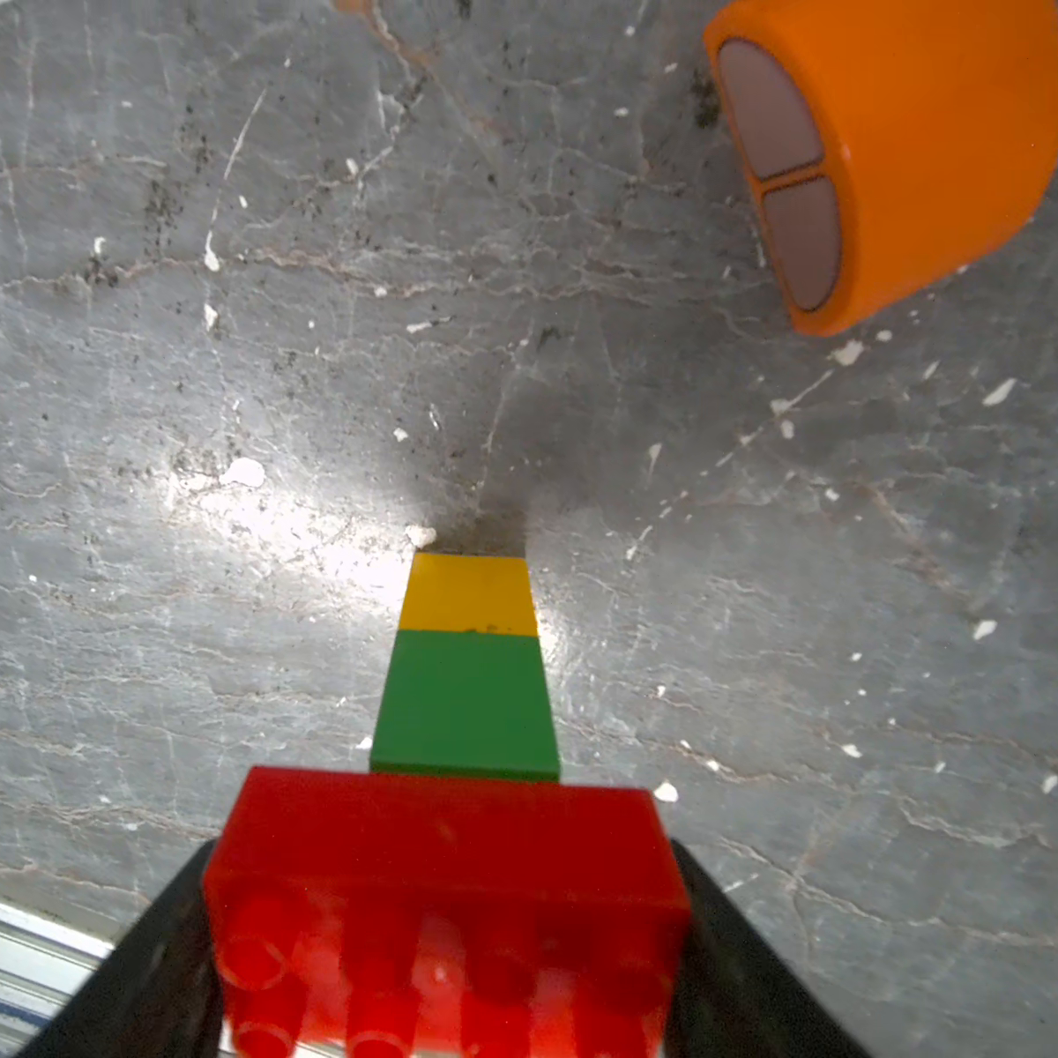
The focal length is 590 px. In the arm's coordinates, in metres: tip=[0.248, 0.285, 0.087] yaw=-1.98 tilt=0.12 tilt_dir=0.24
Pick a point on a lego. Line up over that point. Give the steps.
Lego: pixel (470, 916)
Going straight down, the gripper lands at: (451, 868)
Error right in the image ≈ 0.003 m
Error up in the image ≈ 0.010 m, ignoring height (the point only appears below the landing spot because of the viewpoint)
Image right, in the arm's axes = (cos(yaw), sin(yaw)) = (cos(-1.98), sin(-1.98)) = (-0.398, -0.917)
Image up, in the arm's axes = (-sin(yaw), cos(yaw)) = (0.917, -0.398)
Move = error right × image right + error up × image up = 0.003 × (-0.398, -0.917) + 0.010 × (0.917, -0.398) = (0.008, -0.007) m
Target = tip + move = (0.248, 0.285) + (0.008, -0.007) = (0.256, 0.278) m
Distance to move = √(0.008² + (-0.007)²) = 0.011 m
Lined up before the move (within 0.02 m)? 0.011 < 0.02, so yes
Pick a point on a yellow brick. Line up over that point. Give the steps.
Yellow brick: pixel (464, 592)
Going straight down, the gripper lands at: (451, 868)
Error right in the image ≈ -0.002 m
Error up in the image ≈ 0.015 m
Image right, in the arm's axes = (cos(yaw), sin(yaw)) = (cos(-1.98), sin(-1.98)) = (-0.398, -0.917)
Image up, in the arm's axes = (-sin(yaw), cos(yaw)) = (0.917, -0.398)
Move = error right × image right + error up × image up = -0.002 × (-0.398, -0.917) + 0.015 × (0.917, -0.398) = (0.015, -0.004) m
Target = tip + move = (0.248, 0.285) + (0.015, -0.004) = (0.263, 0.281) m
Distance to move = √(0.015² + (-0.004)²) = 0.016 m
Lined up before the move (within 0.02 m)? 0.016 < 0.02, so yes
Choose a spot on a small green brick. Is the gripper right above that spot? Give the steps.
Small green brick: pixel (464, 711)
Going straight down, the gripper lands at: (451, 868)
Error right in the image ≈ 0.000 m
Error up in the image ≈ 0.012 m
Image right, in the arm's axes = (cos(yaw), sin(yaw)) = (cos(-1.98), sin(-1.98)) = (-0.398, -0.917)
Image up, in the arm's axes = (-sin(yaw), cos(yaw)) = (0.917, -0.398)
Move = error right × image right + error up × image up = 0.000 × (-0.398, -0.917) + 0.012 × (0.917, -0.398) = (0.011, -0.005) m
Target = tip + move = (0.248, 0.285) + (0.011, -0.005) = (0.259, 0.280) m
Distance to move = √(0.011² + (-0.005)²) = 0.012 m
Lined up (within 0.02 m)? 0.012 < 0.02, so yes
